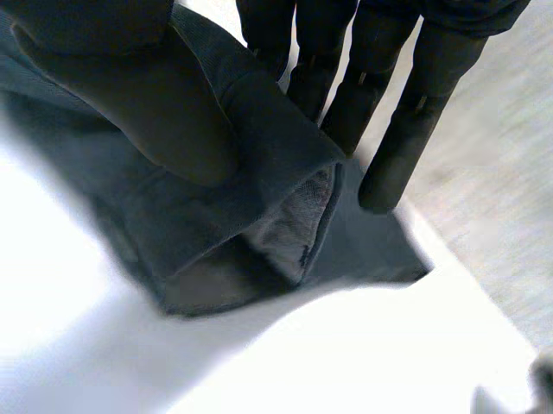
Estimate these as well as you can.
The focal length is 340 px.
- farther of the spot at pixel column 461, row 222 and the spot at pixel column 275, row 313: The spot at pixel column 461, row 222.
- the spot at pixel column 487, row 199 camera depth: 50 cm.
- distant one of the spot at pixel column 296, row 309, the spot at pixel column 105, row 328: The spot at pixel column 296, row 309.
